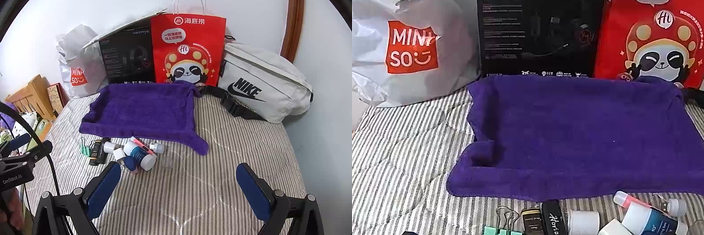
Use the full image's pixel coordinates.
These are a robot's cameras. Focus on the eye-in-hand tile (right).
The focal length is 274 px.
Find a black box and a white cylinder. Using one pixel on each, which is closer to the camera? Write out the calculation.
Black box: at (540, 20), depth ≈ 41.6 cm
White cylinder: at (583, 223), depth ≈ 28.3 cm
Comparison: 28.3 < 41.6
Closer to the camera: white cylinder
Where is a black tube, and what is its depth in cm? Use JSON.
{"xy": [557, 233], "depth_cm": 29.0}
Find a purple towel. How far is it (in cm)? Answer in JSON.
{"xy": [585, 136], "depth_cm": 40.3}
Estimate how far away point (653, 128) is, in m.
0.42
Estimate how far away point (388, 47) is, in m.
0.36
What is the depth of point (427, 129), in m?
0.41
